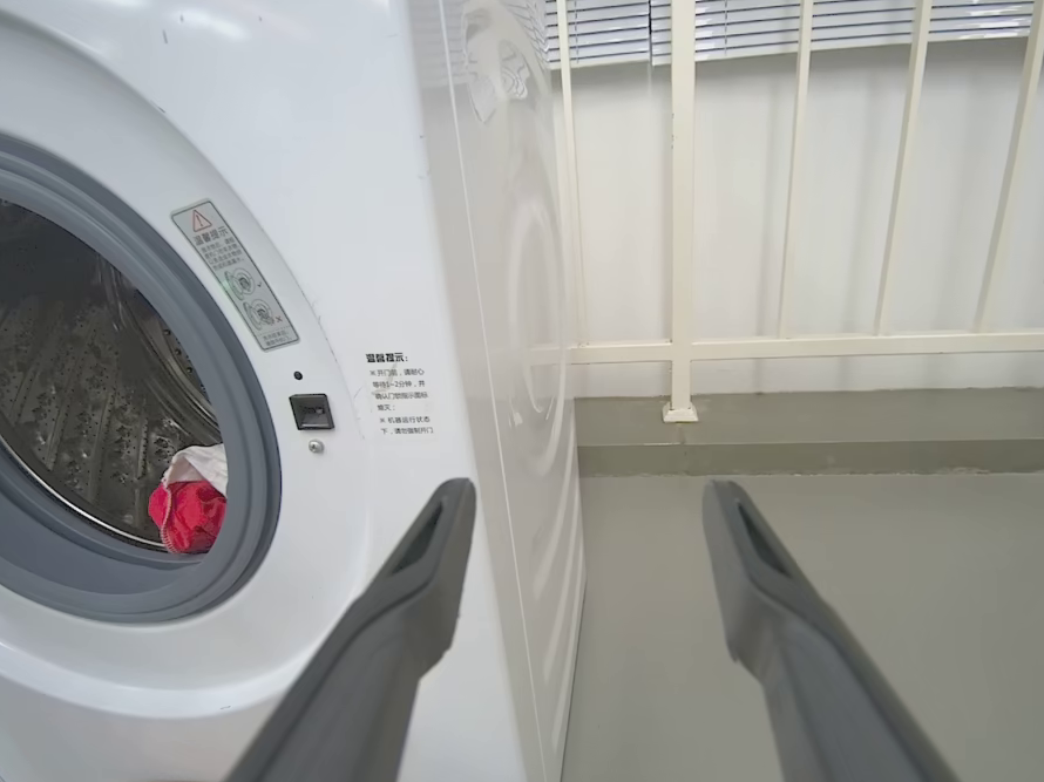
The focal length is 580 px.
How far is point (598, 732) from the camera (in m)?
0.679
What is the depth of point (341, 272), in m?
0.284
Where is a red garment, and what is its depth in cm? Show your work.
Pixel: (188, 504)
Opposite edges: (187, 482), (187, 552)
Span in pixels = 552 - 482 = 70 px
Real span ≈ 6.0 cm
Distance = focal length · real span / span in pixels = 580 · 6.0 / 70 = 49.7 cm
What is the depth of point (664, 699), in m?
0.719
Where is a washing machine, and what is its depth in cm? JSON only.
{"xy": [192, 235], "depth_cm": 30.4}
